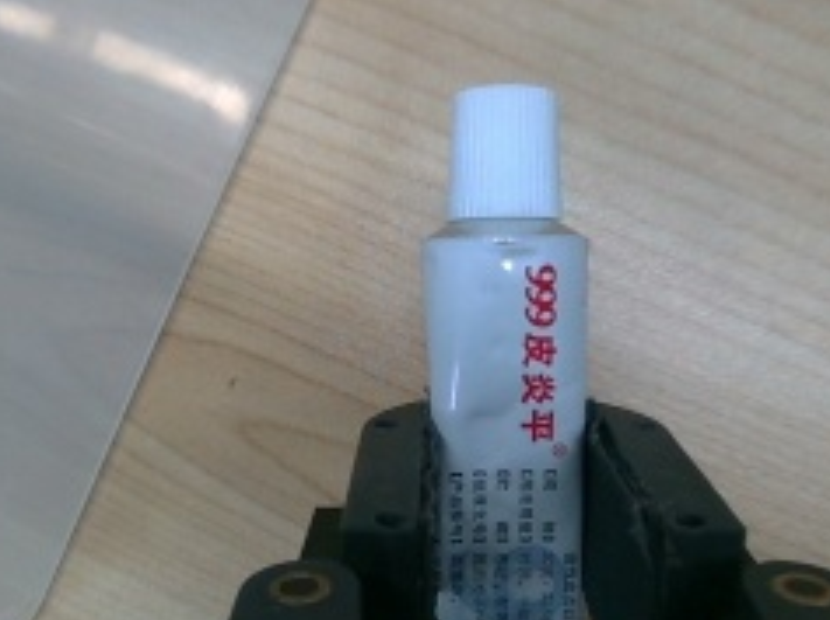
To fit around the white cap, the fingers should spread 1.2 cm.
